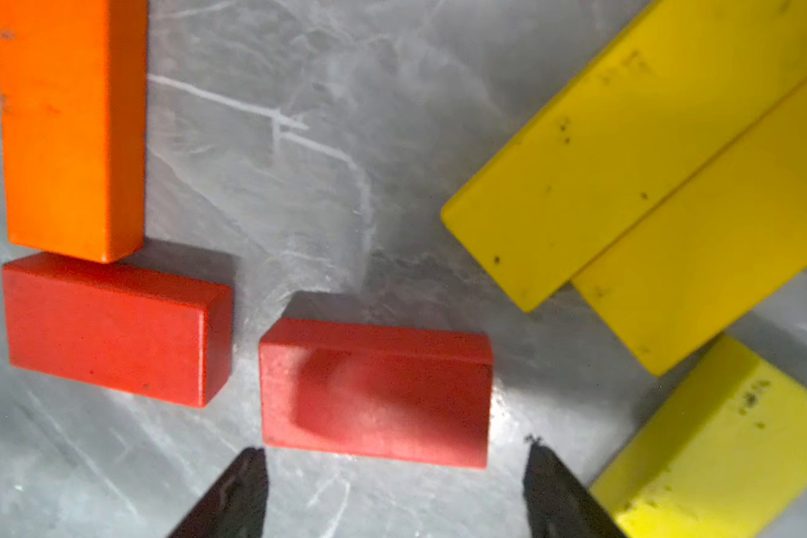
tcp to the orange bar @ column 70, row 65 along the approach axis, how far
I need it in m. It's 0.040 metres.
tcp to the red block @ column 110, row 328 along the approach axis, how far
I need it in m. It's 0.025 metres.
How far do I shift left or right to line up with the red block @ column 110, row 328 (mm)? Probably 74 millimetres left.
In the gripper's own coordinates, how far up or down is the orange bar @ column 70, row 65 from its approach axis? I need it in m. Move 0.079 metres up.
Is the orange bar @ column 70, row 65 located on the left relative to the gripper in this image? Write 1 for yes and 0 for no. 1
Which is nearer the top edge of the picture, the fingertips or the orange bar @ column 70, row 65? The orange bar @ column 70, row 65 is closer to the top edge than the fingertips.
